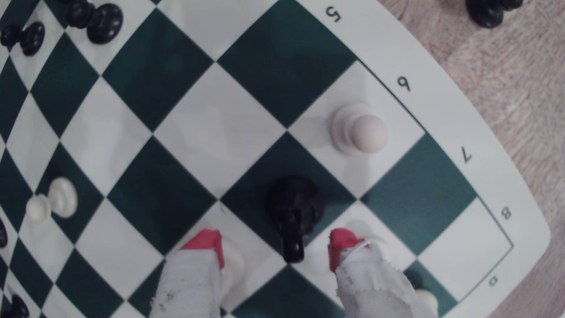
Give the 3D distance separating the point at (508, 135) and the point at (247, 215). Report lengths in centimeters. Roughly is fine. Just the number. 11
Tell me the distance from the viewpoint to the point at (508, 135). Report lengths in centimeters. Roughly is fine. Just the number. 13
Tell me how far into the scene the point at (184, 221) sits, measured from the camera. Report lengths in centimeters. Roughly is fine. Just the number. 14
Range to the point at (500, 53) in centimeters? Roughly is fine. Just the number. 12
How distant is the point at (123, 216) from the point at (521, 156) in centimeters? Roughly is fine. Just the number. 17
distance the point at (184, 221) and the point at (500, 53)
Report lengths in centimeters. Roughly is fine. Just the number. 15
